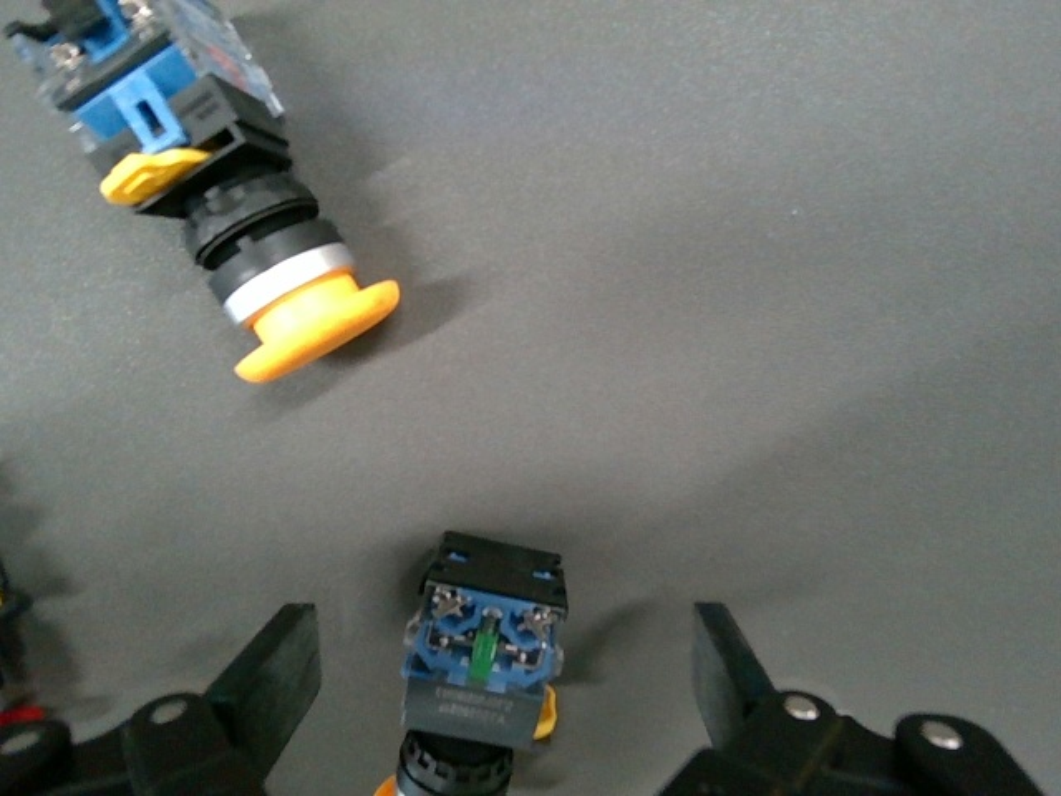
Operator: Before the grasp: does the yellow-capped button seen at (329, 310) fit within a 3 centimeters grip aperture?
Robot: Yes.
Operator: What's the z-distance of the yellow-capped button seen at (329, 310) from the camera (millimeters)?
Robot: Looks like 130 millimeters.
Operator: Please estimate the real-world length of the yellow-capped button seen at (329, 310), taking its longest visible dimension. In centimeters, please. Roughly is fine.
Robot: 3 centimeters or so.
